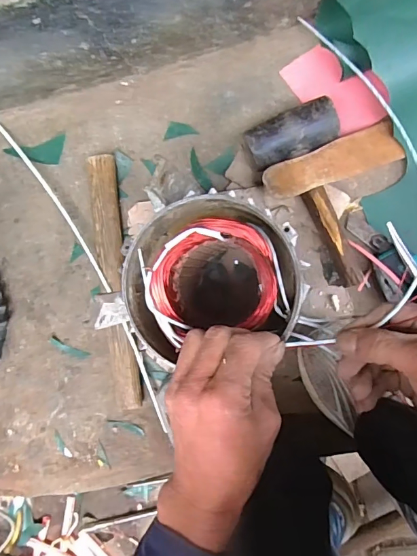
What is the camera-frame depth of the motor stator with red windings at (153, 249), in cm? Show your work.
Edge pixels: (121, 282), (301, 282)
Physical size across the view ≈ 18.8 cm
Size in the image = 301 − 121 = 180 px
Focal length ≈ 420 px
Depth = focal length × physical size / size in the image = 420 × 18.8 / 180 = 43.9 cm
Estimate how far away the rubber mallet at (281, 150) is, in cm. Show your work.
Edge pixels: (292, 108), (348, 278)
Physical size across the view ≈ 20.3 cm
Size in the image = √((348 − 292)² + (278 − 108)²) = 179 px
Depth = focal length × physical size / size in the image = 420 × 20.3 / 179 = 47.6 cm
